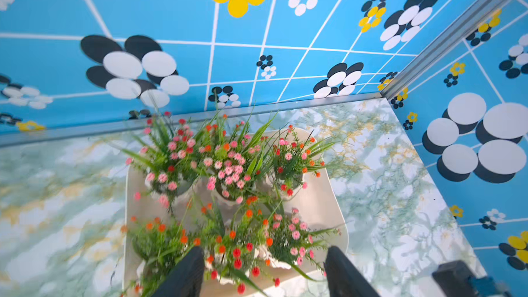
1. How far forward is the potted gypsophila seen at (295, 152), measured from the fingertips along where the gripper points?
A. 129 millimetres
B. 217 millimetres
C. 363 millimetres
B. 217 millimetres
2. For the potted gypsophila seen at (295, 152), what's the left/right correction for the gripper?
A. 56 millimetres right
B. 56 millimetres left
A. 56 millimetres right
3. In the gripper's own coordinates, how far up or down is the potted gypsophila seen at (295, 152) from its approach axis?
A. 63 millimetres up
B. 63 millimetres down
B. 63 millimetres down
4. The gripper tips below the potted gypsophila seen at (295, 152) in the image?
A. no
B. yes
B. yes
